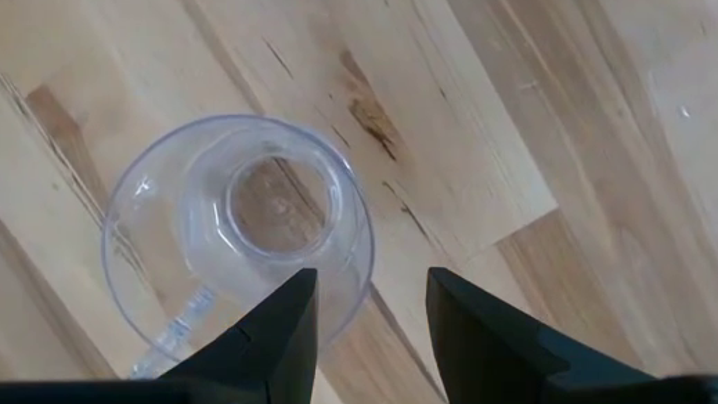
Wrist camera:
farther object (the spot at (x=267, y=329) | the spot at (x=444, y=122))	The spot at (x=444, y=122)
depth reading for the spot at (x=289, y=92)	0.19 meters
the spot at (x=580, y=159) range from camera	0.20 meters
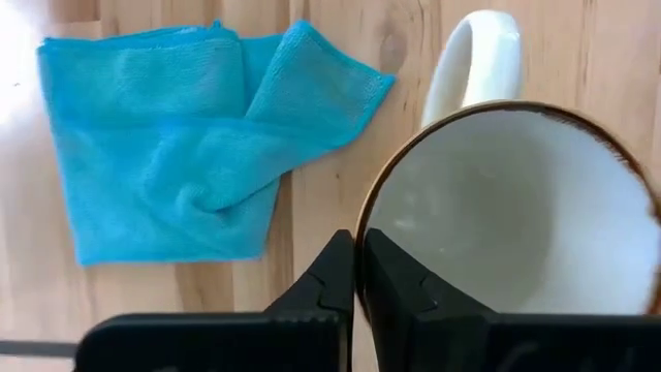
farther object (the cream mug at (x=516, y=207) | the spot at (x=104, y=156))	The spot at (x=104, y=156)
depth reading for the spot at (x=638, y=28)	0.20 meters
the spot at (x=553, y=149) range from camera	0.11 meters
